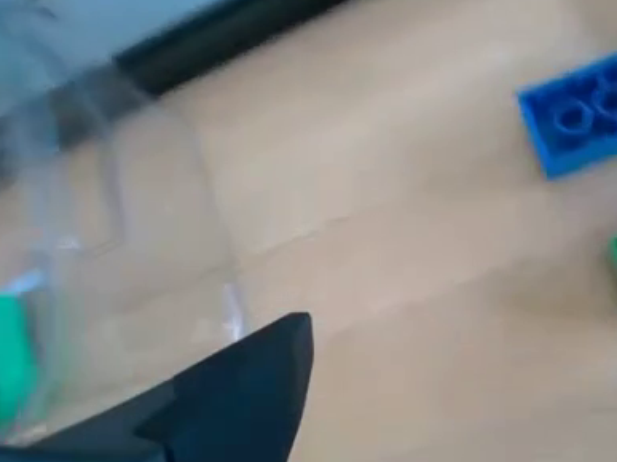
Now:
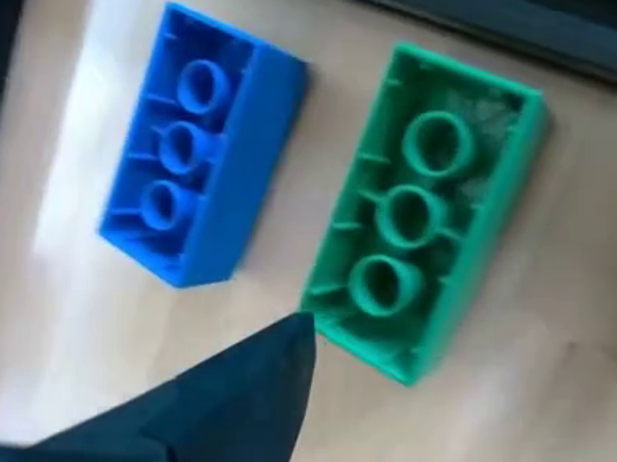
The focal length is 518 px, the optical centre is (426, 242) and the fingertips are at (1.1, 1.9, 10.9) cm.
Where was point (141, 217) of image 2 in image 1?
[549, 111]
